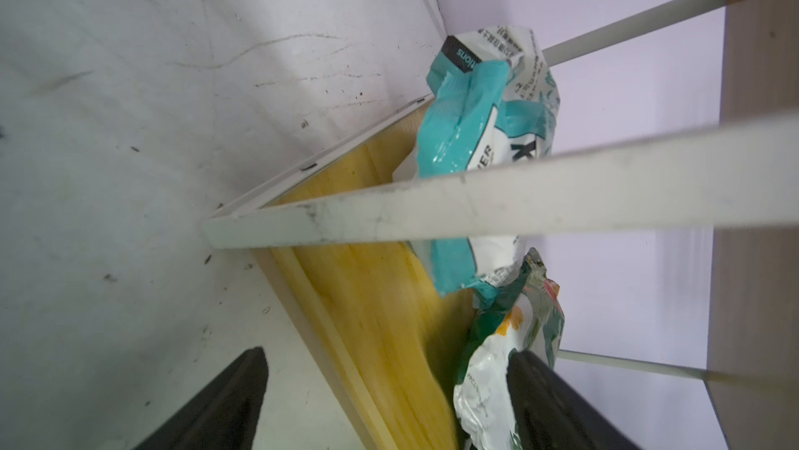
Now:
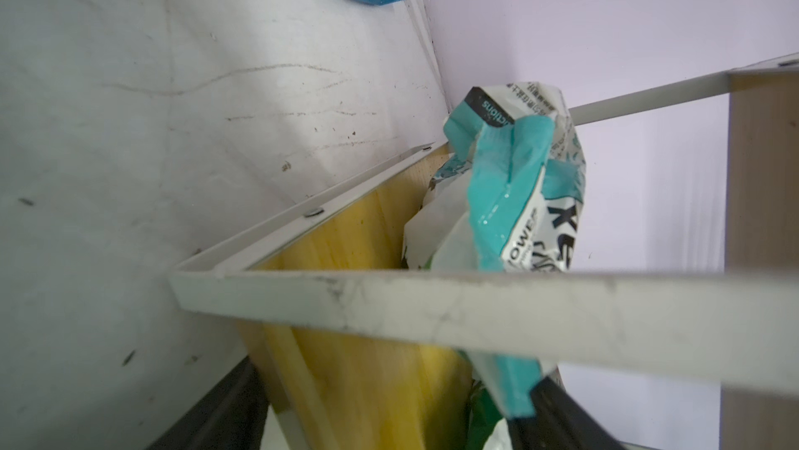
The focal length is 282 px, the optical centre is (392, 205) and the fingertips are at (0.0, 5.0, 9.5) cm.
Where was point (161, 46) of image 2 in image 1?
[201, 29]
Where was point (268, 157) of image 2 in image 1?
[289, 116]
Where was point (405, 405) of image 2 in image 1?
[405, 324]
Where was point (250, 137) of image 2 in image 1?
[274, 100]
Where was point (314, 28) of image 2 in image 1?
out of view
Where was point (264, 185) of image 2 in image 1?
[287, 139]
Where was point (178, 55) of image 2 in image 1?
[214, 35]
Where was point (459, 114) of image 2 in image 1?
[438, 65]
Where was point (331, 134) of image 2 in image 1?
[341, 95]
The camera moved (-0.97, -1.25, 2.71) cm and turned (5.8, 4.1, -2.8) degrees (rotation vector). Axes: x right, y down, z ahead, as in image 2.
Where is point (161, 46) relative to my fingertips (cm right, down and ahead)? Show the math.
In image 1: (201, 29)
Lens distortion: small
Without the rotation = (201, 29) rotated by (-5.8, -4.1, 2.8) degrees = (191, 50)
Disparity in x = 191 - 161 = 30 px
Pixels from centre = 191 - 392 = -201 px
Depth = (focal length * move right - pixels from centre * move ahead) / disparity = (282 * (-0.97) - (-201) * 2.71) / 30 = (-273.54 - (-544.71)) / 30 = 271.17 / 30 = 9.0 cm
Right of the camera: about -7.4 cm
Down from the camera: about -4.8 cm
Offset = (right, down, depth) - fingertips = (-7.4, -4.8, 9.0) - (0.0, 5.0, 9.5) = (-7.4, -9.8, -0.5) cm
Would the fingertips close on that exact spot? no
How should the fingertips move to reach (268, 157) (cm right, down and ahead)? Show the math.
In image 1: (289, 116)
Lens distortion: small, but non-square pixels can throw off triangulation
Estimated depth: about 12.6 cm
Right of the camera: about -5.6 cm
Down from the camera: about -2.0 cm
Offset = (right, down, depth) - fingertips = (-5.6, -2.0, 12.6) - (0.0, 5.0, 9.5) = (-5.6, -7.0, 3.1) cm
Would the fingertips close on that exact spot? no
